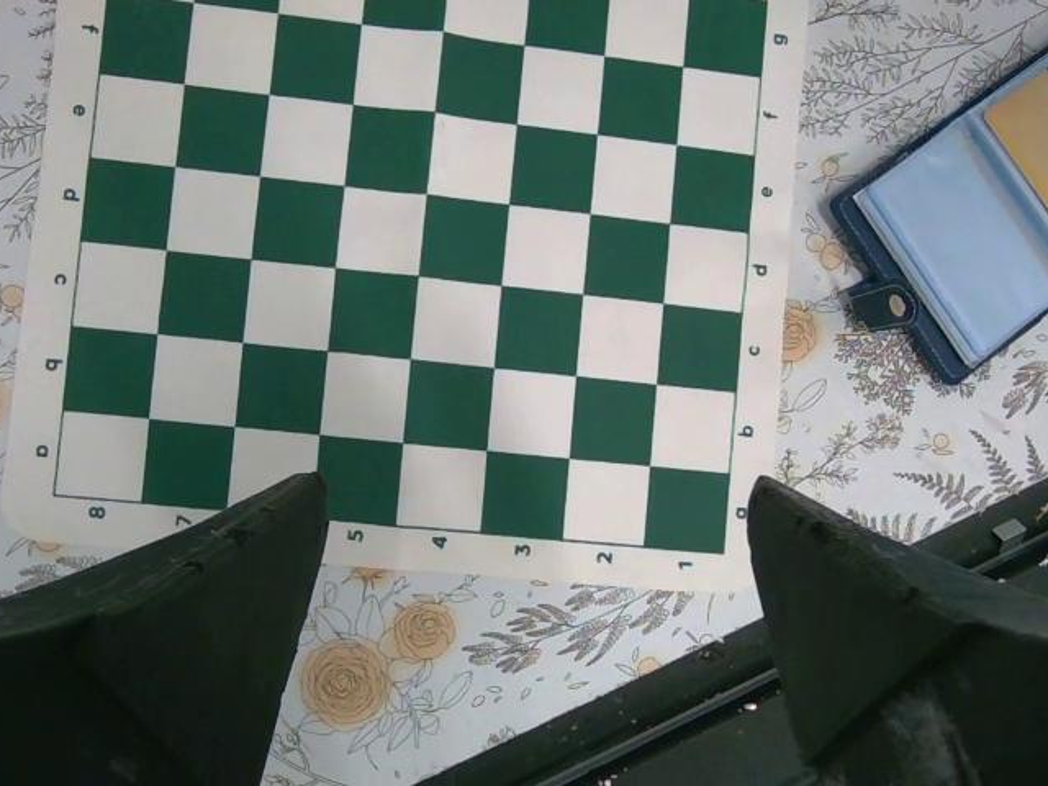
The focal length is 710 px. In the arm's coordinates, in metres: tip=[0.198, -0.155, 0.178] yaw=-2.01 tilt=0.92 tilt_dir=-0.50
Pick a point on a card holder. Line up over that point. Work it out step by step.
Card holder: pixel (1047, 180)
Going straight down, the gripper lands at: (506, 459)
Error right in the picture ≈ 0.250 m
Error up in the picture ≈ 0.129 m
Picture right, in the arm's axes = (cos(yaw), sin(yaw)) = (cos(-2.01), sin(-2.01)) = (-0.425, -0.905)
Picture up, in the arm's axes = (-sin(yaw), cos(yaw)) = (0.905, -0.425)
Move = error right × picture right + error up × picture up = 0.250 × (-0.425, -0.905) + 0.129 × (0.905, -0.425) = (0.010, -0.281) m
New position = tip + move = (0.198, -0.155) + (0.010, -0.281) = (0.208, -0.436) m
Distance to move = √(0.010² + (-0.281)²) = 0.281 m
Lined up to begin with (within 0.02 m)? 0.281 ≥ 0.02, so no
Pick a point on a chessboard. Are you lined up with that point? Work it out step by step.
Chessboard: pixel (410, 249)
Going straight down, the gripper lands at: (506, 459)
Error right in the picture ≈ -0.044 m
Error up in the picture ≈ 0.093 m
Picture right, in the arm's axes = (cos(yaw), sin(yaw)) = (cos(-2.01), sin(-2.01)) = (-0.425, -0.905)
Picture up, in the arm's axes = (-sin(yaw), cos(yaw)) = (0.905, -0.425)
Move = error right × picture right + error up × picture up = -0.044 × (-0.425, -0.905) + 0.093 × (0.905, -0.425) = (0.103, 0.000) m
New position = tip + move = (0.198, -0.155) + (0.103, 0.000) = (0.301, -0.155) m
Distance to move = √(0.103² + 0.000²) = 0.103 m
Lined up (within 0.02 m)? 0.103 ≥ 0.02, so no
